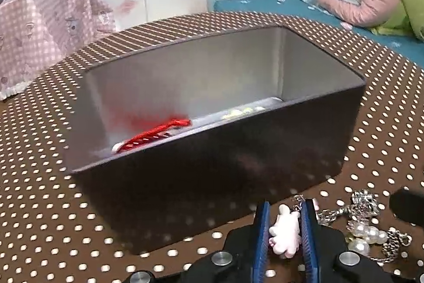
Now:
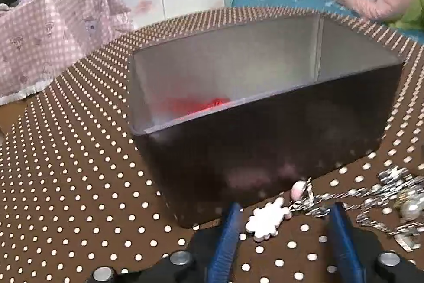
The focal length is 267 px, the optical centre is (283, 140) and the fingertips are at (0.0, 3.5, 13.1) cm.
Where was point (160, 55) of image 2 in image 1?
[115, 73]
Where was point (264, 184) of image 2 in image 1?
[214, 213]
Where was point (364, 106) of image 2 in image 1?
[324, 130]
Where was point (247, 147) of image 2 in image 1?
[195, 177]
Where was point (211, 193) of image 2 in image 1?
[157, 222]
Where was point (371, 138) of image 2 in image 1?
[332, 161]
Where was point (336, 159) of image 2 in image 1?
[292, 186]
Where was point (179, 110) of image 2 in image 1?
[133, 134]
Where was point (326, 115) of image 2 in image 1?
[283, 141]
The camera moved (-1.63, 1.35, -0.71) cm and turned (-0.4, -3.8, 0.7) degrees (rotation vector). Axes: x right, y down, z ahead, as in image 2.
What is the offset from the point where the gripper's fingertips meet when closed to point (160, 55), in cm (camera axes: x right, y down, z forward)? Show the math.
Same point in image 1: (115, 73)
Lens distortion: too large to triangulate
Depth by eye ~ 15.0 cm
Right of the camera ~ -7.8 cm
Down from the camera ~ -5.4 cm
Offset = (right, down, depth) - fingertips = (-7.8, -5.4, 15.0) - (0.0, 3.5, 13.1) = (-7.8, -8.9, 1.9) cm
Between the fingers? no
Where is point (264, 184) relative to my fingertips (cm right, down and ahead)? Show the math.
Same point in image 1: (214, 213)
Lens distortion: too large to triangulate
Depth by eye ~ 13.7 cm
Right of the camera = (x - centre x) * depth / focal length = (264 - 283) * 13.7 / 267 = -1.0 cm
Down from the camera = (y - centre y) * depth / focal length = (184 - 140) * 13.7 / 267 = 2.3 cm
Offset = (right, down, depth) - fingertips = (-1.0, 2.3, 13.7) - (0.0, 3.5, 13.1) = (-1.0, -1.2, 0.6) cm
Between the fingers? maybe
